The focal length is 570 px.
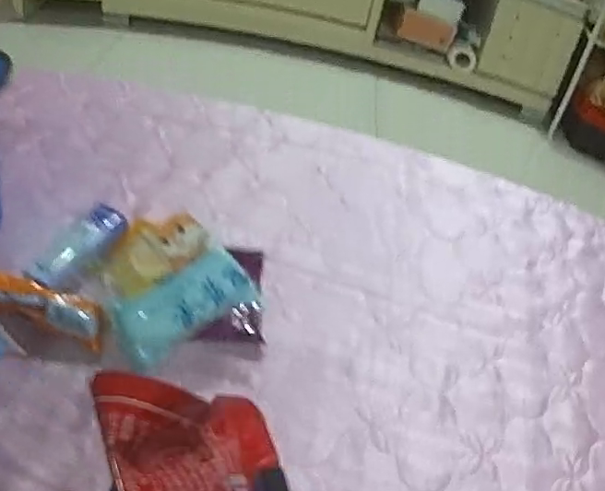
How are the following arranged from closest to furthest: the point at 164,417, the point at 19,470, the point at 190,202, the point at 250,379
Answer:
1. the point at 164,417
2. the point at 19,470
3. the point at 250,379
4. the point at 190,202

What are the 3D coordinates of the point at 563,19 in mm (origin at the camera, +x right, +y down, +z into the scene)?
(754, -653, 1390)

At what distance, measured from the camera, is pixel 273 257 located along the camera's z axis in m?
0.39

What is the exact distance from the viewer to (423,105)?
151.6cm

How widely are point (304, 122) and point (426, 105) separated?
1092mm

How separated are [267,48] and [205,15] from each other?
0.675 ft

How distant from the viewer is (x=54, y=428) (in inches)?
10.52

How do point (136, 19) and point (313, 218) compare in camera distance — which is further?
point (136, 19)

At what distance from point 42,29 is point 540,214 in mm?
1558

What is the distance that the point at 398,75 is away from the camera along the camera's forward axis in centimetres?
161.9

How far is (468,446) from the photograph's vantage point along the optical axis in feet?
1.03

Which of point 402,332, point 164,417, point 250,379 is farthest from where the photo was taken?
point 402,332

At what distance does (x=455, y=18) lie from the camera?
4.849 ft

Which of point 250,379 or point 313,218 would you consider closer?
point 250,379

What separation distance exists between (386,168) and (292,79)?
1050 millimetres

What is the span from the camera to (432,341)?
36.7 cm

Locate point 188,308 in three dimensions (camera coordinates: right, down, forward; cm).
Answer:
(-6.1, 3.3, 29.7)

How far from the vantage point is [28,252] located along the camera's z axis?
1.152 feet

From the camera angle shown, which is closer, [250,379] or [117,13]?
[250,379]

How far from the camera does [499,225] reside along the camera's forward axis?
474 millimetres

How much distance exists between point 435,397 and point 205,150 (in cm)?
27.0

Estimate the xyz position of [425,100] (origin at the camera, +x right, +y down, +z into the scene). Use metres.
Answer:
(0.354, -0.411, 1.541)

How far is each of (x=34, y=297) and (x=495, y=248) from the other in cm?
34.9
